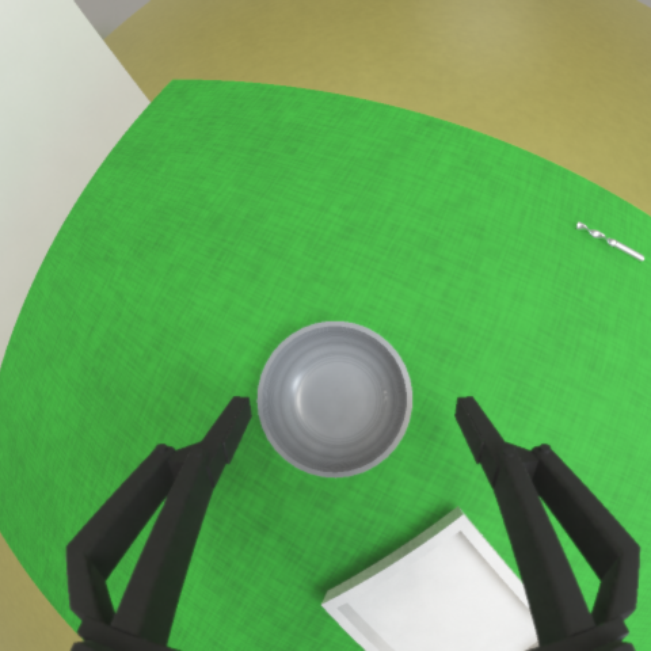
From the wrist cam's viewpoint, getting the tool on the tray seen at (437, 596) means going down.
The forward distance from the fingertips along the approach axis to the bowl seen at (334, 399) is 5.0 cm.
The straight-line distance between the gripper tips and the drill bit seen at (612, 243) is 22.4 cm.
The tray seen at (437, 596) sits 17.0 cm from the camera.
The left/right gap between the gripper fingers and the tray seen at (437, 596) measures 5.3 cm right.
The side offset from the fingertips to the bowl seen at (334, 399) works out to 1.1 cm left.
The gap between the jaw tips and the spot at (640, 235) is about 26.3 cm.
